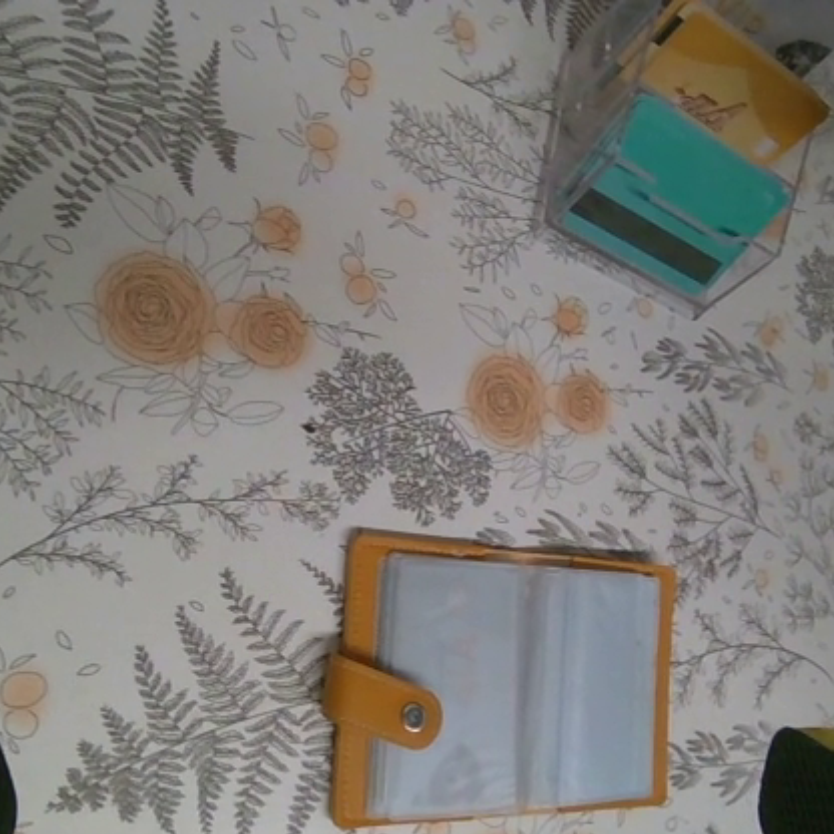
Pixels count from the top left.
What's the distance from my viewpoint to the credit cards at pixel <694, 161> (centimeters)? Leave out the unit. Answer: 32.6
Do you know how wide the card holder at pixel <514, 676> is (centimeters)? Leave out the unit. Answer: 10.2
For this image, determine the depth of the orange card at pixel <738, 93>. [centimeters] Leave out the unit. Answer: 33.4
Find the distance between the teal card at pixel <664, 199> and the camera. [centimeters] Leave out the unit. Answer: 33.4
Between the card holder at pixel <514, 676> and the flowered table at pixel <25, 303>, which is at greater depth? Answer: card holder
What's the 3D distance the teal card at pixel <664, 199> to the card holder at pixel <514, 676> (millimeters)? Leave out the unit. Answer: 212
